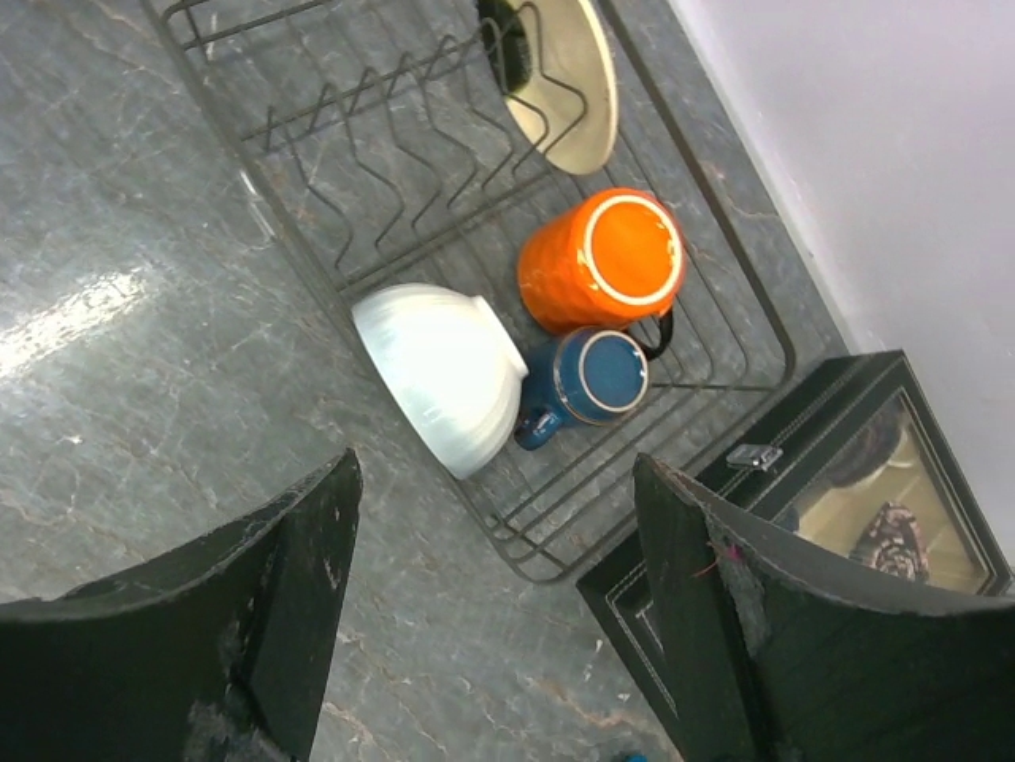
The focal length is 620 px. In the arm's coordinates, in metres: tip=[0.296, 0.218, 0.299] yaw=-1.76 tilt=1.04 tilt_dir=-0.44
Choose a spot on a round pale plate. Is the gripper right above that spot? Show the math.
Round pale plate: at (568, 46)
Going straight down, the gripper lands at: (332, 465)
Offset right in the picture ≈ 0.121 m
Offset up in the picture ≈ 0.259 m
Picture right, in the arm's axes = (cos(yaw), sin(yaw)) = (cos(-1.76), sin(-1.76)) = (-0.188, -0.982)
Picture up, in the arm's axes = (-sin(yaw), cos(yaw)) = (0.982, -0.188)
Move = offset right × picture right + offset up × picture up = 0.121 × (-0.188, -0.982) + 0.259 × (0.982, -0.188) = (0.232, -0.168) m
Goal = tip + move = (0.296, 0.218) + (0.232, -0.168) = (0.528, 0.050) m
Distance to move = √(0.232² + (-0.168)²) = 0.286 m
Lined up (within 0.02 m)? 0.286 ≥ 0.02, so no
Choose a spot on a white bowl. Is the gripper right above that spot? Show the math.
White bowl: at (449, 364)
Going straight down, the gripper lands at: (332, 465)
Offset right in the picture ≈ 0.038 m
Offset up in the picture ≈ 0.050 m
Picture right, in the arm's axes = (cos(yaw), sin(yaw)) = (cos(-1.76), sin(-1.76)) = (-0.188, -0.982)
Picture up, in the arm's axes = (-sin(yaw), cos(yaw)) = (0.982, -0.188)
Move = offset right × picture right + offset up × picture up = 0.038 × (-0.188, -0.982) + 0.050 × (0.982, -0.188) = (0.042, -0.047) m
Goal = tip + move = (0.296, 0.218) + (0.042, -0.047) = (0.338, 0.171) m
Distance to move = √(0.042² + (-0.047)²) = 0.063 m
Lined up (within 0.02 m)? 0.063 ≥ 0.02, so no
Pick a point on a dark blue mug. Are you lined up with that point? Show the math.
Dark blue mug: at (587, 380)
Going straight down, the gripper lands at: (332, 465)
Offset right in the picture ≈ 0.133 m
Offset up in the picture ≈ 0.050 m
Picture right, in the arm's axes = (cos(yaw), sin(yaw)) = (cos(-1.76), sin(-1.76)) = (-0.188, -0.982)
Picture up, in the arm's axes = (-sin(yaw), cos(yaw)) = (0.982, -0.188)
Move = offset right × picture right + offset up × picture up = 0.133 × (-0.188, -0.982) + 0.050 × (0.982, -0.188) = (0.024, -0.140) m
Goal = tip + move = (0.296, 0.218) + (0.024, -0.140) = (0.320, 0.078) m
Distance to move = √(0.024² + (-0.140)²) = 0.142 m
Lined up (within 0.02 m)? 0.142 ≥ 0.02, so no
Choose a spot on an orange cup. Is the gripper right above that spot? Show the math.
Orange cup: at (608, 262)
Going straight down, the gripper lands at: (332, 465)
Offset right in the picture ≈ 0.146 m
Offset up in the picture ≈ 0.122 m
Picture right, in the arm's axes = (cos(yaw), sin(yaw)) = (cos(-1.76), sin(-1.76)) = (-0.188, -0.982)
Picture up, in the arm's axes = (-sin(yaw), cos(yaw)) = (0.982, -0.188)
Move = offset right × picture right + offset up × picture up = 0.146 × (-0.188, -0.982) + 0.122 × (0.982, -0.188) = (0.092, -0.166) m
Goal = tip + move = (0.296, 0.218) + (0.092, -0.166) = (0.388, 0.052) m
Distance to move = √(0.092² + (-0.166)²) = 0.190 m
Lined up (within 0.02 m)? 0.190 ≥ 0.02, so no
